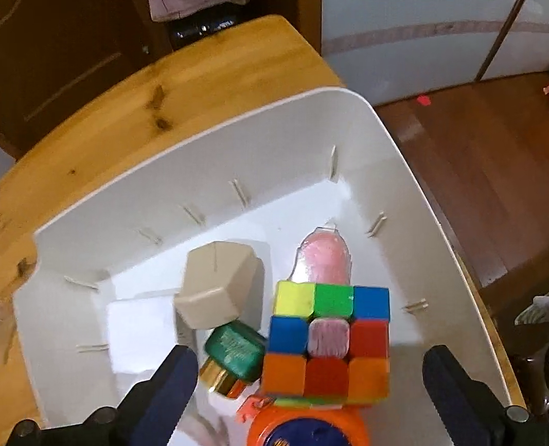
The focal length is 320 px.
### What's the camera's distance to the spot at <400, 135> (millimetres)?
The depth is 997 millimetres.

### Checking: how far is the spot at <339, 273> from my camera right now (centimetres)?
Its depth is about 19.6 centimetres.

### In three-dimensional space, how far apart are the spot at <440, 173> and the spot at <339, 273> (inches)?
Roughly 36.0 inches.

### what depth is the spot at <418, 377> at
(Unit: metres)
The depth is 0.180 metres.

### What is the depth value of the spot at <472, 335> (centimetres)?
Roughly 12.1 centimetres from the viewpoint.

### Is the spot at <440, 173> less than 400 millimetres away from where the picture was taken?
no

